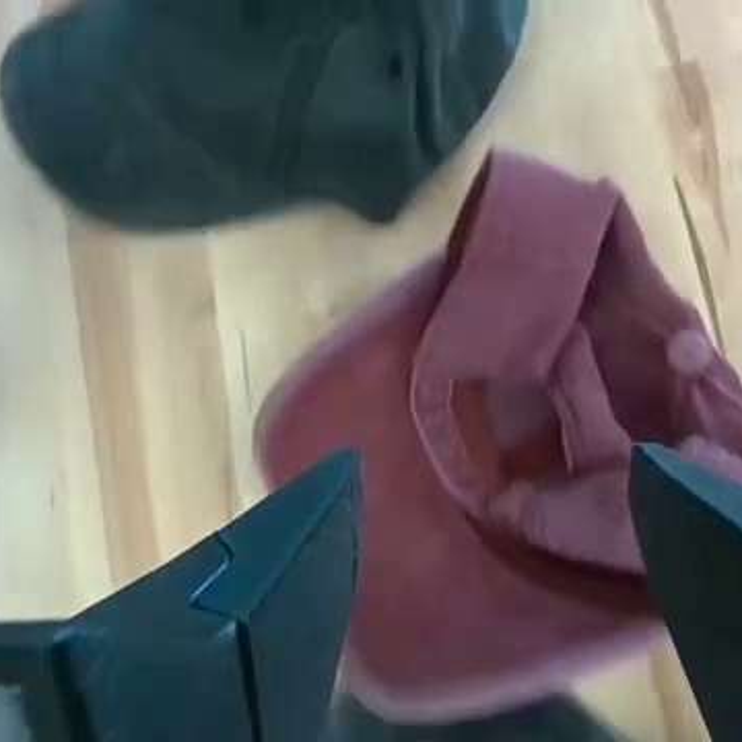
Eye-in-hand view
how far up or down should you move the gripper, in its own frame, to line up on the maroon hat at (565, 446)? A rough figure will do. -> Shift 7 cm down.
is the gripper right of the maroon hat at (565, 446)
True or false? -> False.
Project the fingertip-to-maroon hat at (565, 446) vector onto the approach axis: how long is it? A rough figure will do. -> Still 14 cm.
